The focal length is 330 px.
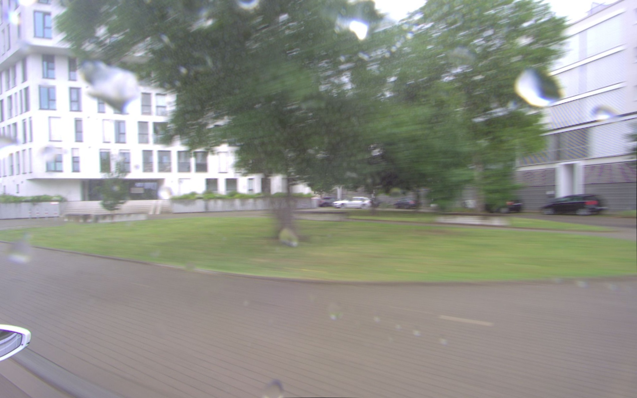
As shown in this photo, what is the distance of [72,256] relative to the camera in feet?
26.6

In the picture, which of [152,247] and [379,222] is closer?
[152,247]

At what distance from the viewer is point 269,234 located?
37.1ft

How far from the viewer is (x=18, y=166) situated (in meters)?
34.5

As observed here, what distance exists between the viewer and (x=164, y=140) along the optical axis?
303 inches

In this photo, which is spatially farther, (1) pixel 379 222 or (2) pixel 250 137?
(1) pixel 379 222

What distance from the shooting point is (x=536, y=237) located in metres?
9.81

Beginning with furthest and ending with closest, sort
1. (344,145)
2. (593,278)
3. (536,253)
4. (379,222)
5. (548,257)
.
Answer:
(379,222) > (344,145) > (536,253) > (548,257) > (593,278)

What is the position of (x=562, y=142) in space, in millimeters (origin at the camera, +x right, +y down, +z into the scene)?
(21079, -5235, 28212)

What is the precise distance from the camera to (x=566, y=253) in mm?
7250

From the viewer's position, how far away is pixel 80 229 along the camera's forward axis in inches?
606

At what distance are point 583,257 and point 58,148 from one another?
41.0 meters

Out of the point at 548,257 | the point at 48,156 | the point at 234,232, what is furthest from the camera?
the point at 48,156

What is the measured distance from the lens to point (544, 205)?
82.5 feet

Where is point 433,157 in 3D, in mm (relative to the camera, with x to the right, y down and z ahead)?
(3638, -1460, 10356)

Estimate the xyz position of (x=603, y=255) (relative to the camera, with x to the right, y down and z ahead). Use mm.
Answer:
(6051, 1031, 6927)

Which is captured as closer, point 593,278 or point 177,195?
point 593,278

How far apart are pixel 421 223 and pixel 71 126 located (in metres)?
35.1

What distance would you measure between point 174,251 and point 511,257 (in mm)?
7972

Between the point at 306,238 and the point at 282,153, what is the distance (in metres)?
3.60

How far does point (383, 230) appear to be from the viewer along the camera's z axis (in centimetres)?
1228

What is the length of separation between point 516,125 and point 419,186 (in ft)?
41.6

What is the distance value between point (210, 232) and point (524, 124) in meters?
19.9
